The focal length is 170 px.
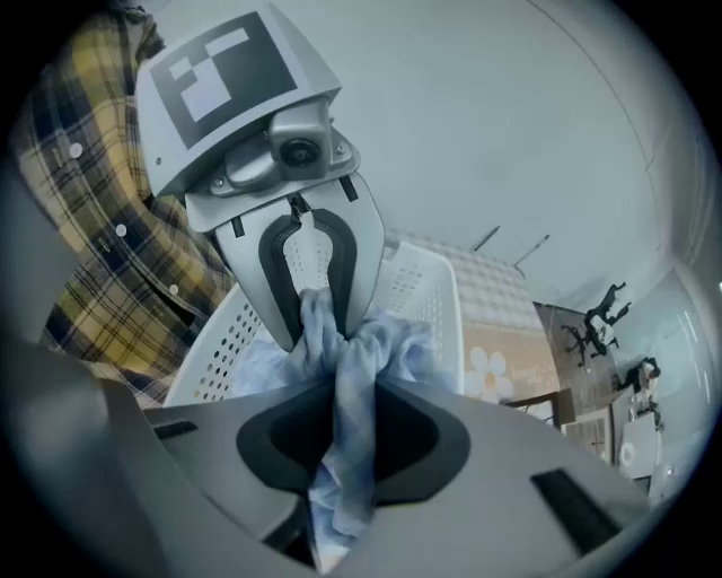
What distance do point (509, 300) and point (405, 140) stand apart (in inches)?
34.53

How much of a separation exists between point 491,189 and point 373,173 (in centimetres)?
71.7

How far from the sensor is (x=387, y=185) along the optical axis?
2.990 ft

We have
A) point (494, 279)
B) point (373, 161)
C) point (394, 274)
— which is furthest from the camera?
point (373, 161)

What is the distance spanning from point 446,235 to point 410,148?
640 millimetres

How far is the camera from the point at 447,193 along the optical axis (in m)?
0.891

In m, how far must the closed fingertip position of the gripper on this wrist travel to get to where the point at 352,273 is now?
0.062

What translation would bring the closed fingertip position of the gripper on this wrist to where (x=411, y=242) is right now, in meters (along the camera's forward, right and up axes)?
(0.522, 0.198, 0.220)

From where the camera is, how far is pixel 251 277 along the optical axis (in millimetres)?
103

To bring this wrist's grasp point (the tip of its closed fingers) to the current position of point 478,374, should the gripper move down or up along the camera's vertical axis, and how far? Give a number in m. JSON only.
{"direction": "down", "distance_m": 0.173}

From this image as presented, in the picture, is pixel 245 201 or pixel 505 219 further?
pixel 505 219

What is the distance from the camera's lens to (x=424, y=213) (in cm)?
102.5

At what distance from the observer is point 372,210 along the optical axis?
0.109 m

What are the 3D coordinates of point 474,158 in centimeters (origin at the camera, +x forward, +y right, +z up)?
(69.5, 61.2, 68.8)

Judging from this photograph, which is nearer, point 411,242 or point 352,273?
point 352,273

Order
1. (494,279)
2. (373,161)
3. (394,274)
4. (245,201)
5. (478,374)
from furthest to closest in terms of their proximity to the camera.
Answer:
(373,161), (494,279), (478,374), (394,274), (245,201)

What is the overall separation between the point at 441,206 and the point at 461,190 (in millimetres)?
158

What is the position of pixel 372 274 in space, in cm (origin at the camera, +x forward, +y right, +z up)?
(11.9, 0.8, 0.8)

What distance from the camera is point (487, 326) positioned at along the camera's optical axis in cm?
44.9

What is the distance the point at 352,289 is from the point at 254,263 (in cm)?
6.9

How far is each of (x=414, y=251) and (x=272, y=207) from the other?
0.210m

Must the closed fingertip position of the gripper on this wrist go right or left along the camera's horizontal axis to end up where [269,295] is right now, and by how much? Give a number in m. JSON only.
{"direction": "left", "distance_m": 0.055}

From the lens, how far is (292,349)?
0.119m

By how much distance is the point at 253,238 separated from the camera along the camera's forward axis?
3.89 inches

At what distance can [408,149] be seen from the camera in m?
0.729

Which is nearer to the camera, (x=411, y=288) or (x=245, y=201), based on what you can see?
(x=245, y=201)

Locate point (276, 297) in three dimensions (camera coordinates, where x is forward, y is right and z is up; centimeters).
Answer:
(11.0, -5.8, -0.8)
